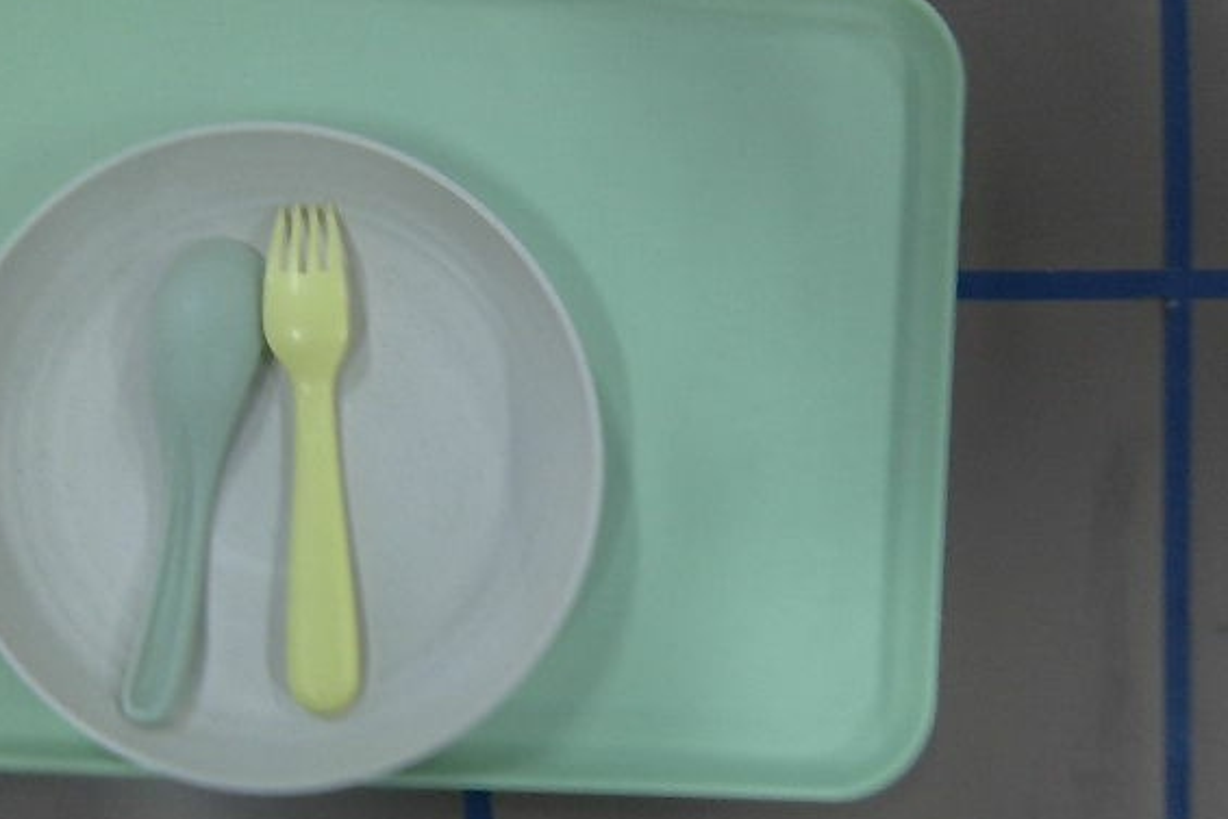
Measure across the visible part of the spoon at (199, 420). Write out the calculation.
Real size ≈ 15.0 cm
Edge pixels: (176, 709), (214, 239)
Size in the image = sqrt((214 - 176)^2 + (709 - 239)^2) = 472 px
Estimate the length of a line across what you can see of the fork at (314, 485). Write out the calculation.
Real size ≈ 16.4 cm
Edge pixels: (301, 207), (326, 712)
Size in the image = sqrt((326 - 301)^2 + (712 - 207)^2) = 506 px
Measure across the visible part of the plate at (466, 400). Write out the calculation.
Real size ≈ 20.5 cm
Edge pixels: (268, 124), (268, 791)
Size in the image = 791 - 124 = 667 px
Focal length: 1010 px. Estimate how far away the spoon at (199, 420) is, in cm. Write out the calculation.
Distance from the camera = focal length * real size / size in the image = 1010 * 15.0 / 472 = 32.1 cm
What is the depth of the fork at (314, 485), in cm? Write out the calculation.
Distance from the camera = focal length * real size / size in the image = 1010 * 16.4 / 506 = 32.7 cm
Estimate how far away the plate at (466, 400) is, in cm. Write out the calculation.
Distance from the camera = focal length * real size / size in the image = 1010 * 20.5 / 667 = 31.0 cm
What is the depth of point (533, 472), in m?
0.33
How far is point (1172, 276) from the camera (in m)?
0.35
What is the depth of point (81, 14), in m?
0.33
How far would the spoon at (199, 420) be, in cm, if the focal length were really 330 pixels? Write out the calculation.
Distance from the camera = focal length * real size / size in the image = 330 * 15.0 / 472 = 10.5 cm
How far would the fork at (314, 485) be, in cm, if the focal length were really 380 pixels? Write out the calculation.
Distance from the camera = focal length * real size / size in the image = 380 * 16.4 / 506 = 12.3 cm
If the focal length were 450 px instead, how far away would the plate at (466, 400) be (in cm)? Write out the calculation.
Distance from the camera = focal length * real size / size in the image = 450 * 20.5 / 667 = 13.8 cm
